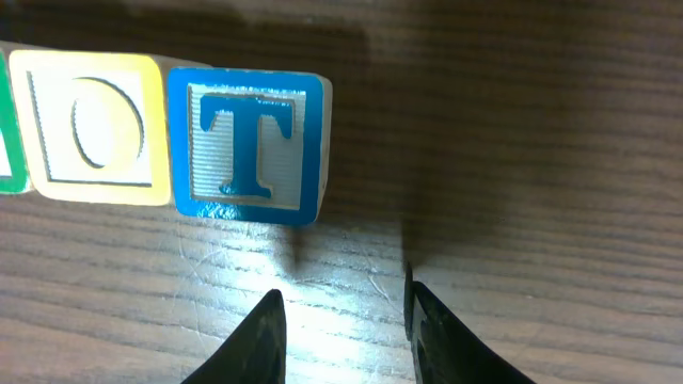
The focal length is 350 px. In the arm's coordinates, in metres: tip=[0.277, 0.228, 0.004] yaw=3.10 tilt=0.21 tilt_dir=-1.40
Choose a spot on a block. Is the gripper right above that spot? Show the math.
Block: pixel (248, 115)
Going straight down, the gripper lands at: (340, 289)
Offset right in the image ~ -0.016 m
Offset up in the image ~ 0.054 m
Image right, in the arm's axes = (cos(yaw), sin(yaw)) = (cos(3.10), sin(3.10)) = (-0.999, 0.042)
Image up, in the arm's axes = (-sin(yaw), cos(yaw)) = (-0.042, -0.999)
Move = offset right * image right + offset up * image up = -0.016 * (-0.999, 0.042) + 0.054 * (-0.042, -0.999) = (0.014, -0.055) m
Target = tip + move = (0.277, 0.228) + (0.014, -0.055) = (0.291, 0.173) m
Length of the move = sqrt(0.014**2 + (-0.055)**2) = 0.057 m
Lined up (within 0.02 m)? 0.057 >= 0.02, so no
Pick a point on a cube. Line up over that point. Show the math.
Cube: pixel (15, 182)
Going straight down, the gripper lands at: (340, 289)
Offset right in the image ~ -0.067 m
Offset up in the image ~ 0.040 m
Image right, in the arm's axes = (cos(yaw), sin(yaw)) = (cos(3.10), sin(3.10)) = (-0.999, 0.042)
Image up, in the arm's axes = (-sin(yaw), cos(yaw)) = (-0.042, -0.999)
Move = offset right * image right + offset up * image up = -0.067 * (-0.999, 0.042) + 0.040 * (-0.042, -0.999) = (0.065, -0.043) m
Target = tip + move = (0.277, 0.228) + (0.065, -0.043) = (0.342, 0.185) m
Length of the move = sqrt(0.065**2 + (-0.043)**2) = 0.078 m
Already lined up (within 0.02 m)? 0.078 >= 0.02, so no
